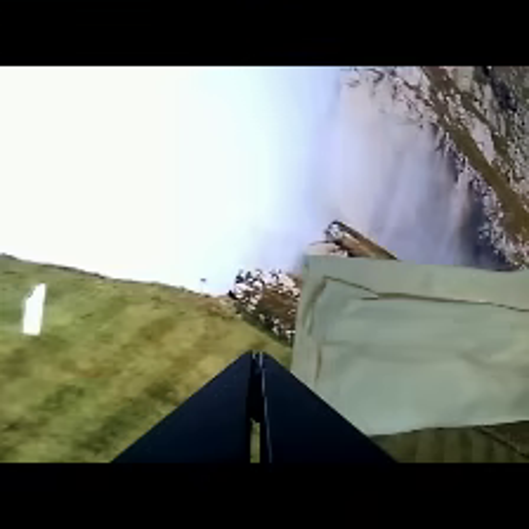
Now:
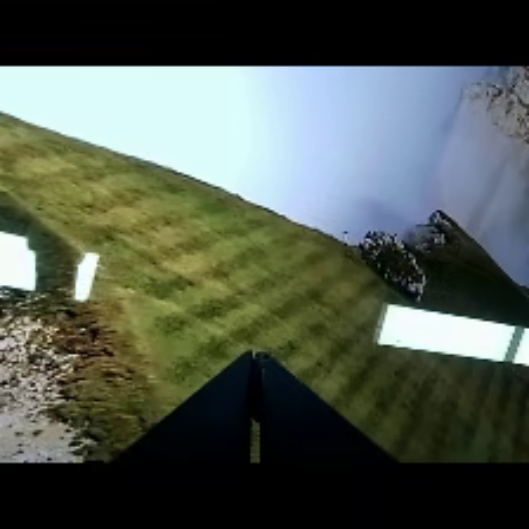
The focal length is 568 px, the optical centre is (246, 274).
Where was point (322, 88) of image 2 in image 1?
[185, 99]
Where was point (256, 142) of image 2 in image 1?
[120, 165]
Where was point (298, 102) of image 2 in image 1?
[161, 117]
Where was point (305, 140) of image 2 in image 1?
[175, 156]
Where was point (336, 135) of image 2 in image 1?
[209, 147]
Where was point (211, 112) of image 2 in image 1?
[63, 138]
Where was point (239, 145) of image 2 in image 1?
[101, 170]
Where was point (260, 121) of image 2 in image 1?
[122, 142]
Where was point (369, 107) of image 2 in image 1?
[241, 113]
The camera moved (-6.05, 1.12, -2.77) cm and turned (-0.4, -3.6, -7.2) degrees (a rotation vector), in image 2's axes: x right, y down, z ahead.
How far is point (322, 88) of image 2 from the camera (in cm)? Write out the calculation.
In image 1: (185, 99)
Lens distortion: small
Corrected for the turn = (185, 99) rotated by (0.4, 3.6, 7.2) degrees = (243, 91)
Disparity in x = 243 - 322 = -79 px
Pixels from centre = 243 - 246 = -3 px
Depth = (focal length * move right - pixels from centre * move ahead) / disparity = (568 * (-6.05) - (-3) * (-2.77)) / (-79) = (-3436.4 - 8.31) / (-79) = -3444.71 / (-79) = 43.6 cm
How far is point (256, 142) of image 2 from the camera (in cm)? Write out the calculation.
In image 1: (120, 165)
Lens distortion: small
Corrected for the turn = (120, 165) rotated by (0.4, 3.6, 7.2) degrees = (171, 150)
Disparity in x = 171 - 256 = -85 px
Pixels from centre = 171 - 246 = -75 px
Depth = (focal length * move right - pixels from centre * move ahead) / disparity = (568 * (-6.05) - (-75) * (-2.77)) / (-85) = (-3436.4 - 207.75) / (-85) = -3644.15 / (-85) = 42.9 cm
